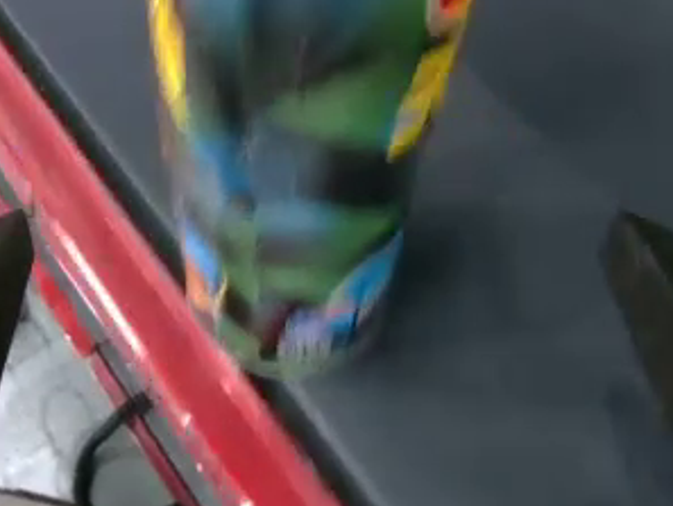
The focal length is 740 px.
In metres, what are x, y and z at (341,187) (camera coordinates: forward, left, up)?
(0.149, -0.001, 0.013)

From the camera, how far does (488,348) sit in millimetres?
238

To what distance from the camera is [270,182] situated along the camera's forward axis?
146 mm

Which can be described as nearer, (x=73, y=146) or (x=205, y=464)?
(x=205, y=464)

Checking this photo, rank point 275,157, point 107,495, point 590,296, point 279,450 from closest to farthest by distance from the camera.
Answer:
point 275,157
point 279,450
point 590,296
point 107,495

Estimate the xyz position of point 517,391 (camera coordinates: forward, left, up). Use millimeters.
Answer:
(232, -54, -42)

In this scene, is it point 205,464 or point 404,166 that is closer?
point 404,166

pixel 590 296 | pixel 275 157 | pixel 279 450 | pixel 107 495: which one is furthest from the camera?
pixel 107 495

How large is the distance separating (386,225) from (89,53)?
6.59 inches

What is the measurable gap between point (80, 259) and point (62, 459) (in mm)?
952

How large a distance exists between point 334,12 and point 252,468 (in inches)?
5.61

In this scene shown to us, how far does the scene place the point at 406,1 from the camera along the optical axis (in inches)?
4.61

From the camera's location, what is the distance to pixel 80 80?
0.892ft

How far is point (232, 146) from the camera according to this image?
0.14 meters

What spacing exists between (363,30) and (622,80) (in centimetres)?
20.5

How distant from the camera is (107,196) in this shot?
0.820 feet

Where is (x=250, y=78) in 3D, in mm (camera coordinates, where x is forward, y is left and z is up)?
(126, 15, 30)

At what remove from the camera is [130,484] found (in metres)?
1.06

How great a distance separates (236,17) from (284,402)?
0.438 feet

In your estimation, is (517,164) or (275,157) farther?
(517,164)

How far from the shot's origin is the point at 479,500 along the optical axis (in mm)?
215

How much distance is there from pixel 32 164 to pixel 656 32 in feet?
0.80

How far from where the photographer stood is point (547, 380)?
235 millimetres
